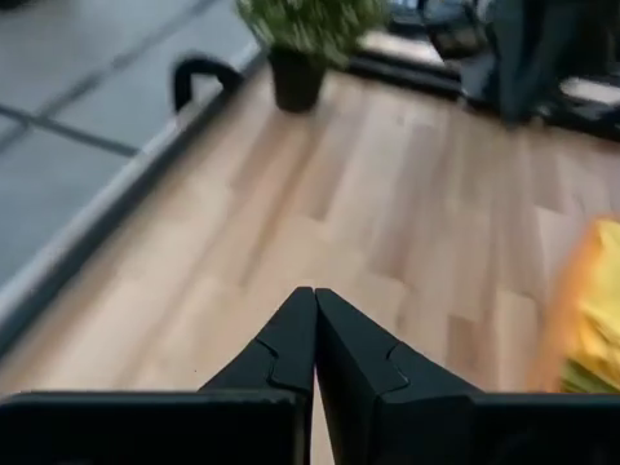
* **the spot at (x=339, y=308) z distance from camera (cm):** 9
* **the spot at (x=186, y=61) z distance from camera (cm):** 55
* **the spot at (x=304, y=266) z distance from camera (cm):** 40
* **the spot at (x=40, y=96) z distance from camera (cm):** 187
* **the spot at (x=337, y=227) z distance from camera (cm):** 44
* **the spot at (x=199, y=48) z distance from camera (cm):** 240
